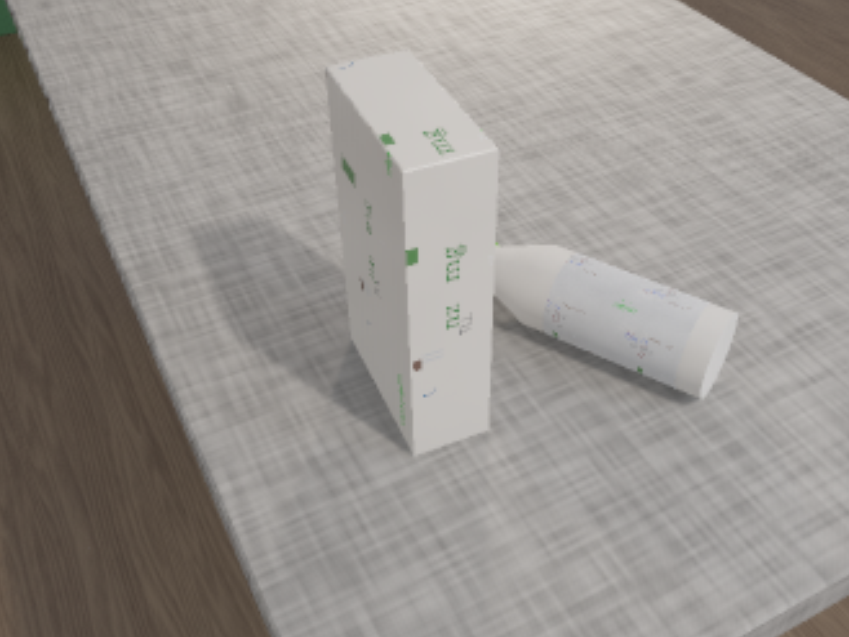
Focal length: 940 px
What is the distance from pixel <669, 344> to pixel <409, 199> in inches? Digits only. 7.6
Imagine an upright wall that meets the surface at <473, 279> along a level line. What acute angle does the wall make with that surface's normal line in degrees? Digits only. 90
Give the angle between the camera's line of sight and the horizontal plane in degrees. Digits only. 43
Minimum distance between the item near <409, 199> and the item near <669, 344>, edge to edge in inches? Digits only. 1.2
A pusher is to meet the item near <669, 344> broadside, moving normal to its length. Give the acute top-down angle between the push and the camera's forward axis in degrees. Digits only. 34
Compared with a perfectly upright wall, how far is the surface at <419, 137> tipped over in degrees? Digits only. 90
